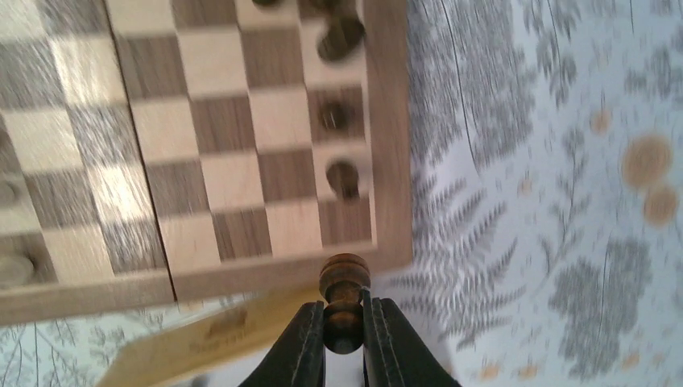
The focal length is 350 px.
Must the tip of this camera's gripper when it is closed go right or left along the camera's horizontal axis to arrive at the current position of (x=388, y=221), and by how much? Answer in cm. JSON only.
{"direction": "right", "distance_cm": 2.5}

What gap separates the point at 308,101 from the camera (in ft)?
0.60

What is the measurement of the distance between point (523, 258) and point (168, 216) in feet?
0.80

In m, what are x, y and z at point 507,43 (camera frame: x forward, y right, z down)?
(0.214, 0.103, -0.096)

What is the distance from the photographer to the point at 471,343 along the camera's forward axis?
10.66 inches

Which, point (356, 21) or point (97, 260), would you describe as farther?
point (97, 260)

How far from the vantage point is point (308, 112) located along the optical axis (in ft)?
0.60

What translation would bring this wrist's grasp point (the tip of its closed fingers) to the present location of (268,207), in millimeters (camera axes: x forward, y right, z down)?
(99, -44, -28)

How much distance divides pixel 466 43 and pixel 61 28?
0.701ft

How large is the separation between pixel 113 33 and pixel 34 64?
0.131ft

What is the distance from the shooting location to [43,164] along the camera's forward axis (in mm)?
173

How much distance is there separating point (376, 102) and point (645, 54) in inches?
7.58

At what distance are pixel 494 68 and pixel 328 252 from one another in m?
0.15

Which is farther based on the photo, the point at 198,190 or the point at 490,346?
the point at 490,346

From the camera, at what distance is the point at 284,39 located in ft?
0.57

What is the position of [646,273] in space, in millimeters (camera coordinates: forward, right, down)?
(276, 245, 62)

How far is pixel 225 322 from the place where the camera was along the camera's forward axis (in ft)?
0.71

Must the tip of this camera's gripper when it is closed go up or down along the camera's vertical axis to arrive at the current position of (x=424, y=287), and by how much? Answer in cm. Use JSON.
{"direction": "down", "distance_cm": 3.2}

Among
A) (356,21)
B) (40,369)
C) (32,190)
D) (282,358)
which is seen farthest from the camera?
(40,369)

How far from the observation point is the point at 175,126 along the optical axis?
177 millimetres

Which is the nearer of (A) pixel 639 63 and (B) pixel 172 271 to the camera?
(B) pixel 172 271

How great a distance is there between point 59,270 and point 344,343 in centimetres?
18.7

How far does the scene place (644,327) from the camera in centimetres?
29.1

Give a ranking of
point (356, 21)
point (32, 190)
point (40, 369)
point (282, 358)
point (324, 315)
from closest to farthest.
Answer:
point (282, 358) < point (324, 315) < point (356, 21) < point (32, 190) < point (40, 369)

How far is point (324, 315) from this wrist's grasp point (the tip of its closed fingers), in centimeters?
1.0

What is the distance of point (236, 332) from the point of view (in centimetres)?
20.1

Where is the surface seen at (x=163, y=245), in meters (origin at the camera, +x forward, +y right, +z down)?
(0.192, -0.101, 0.027)
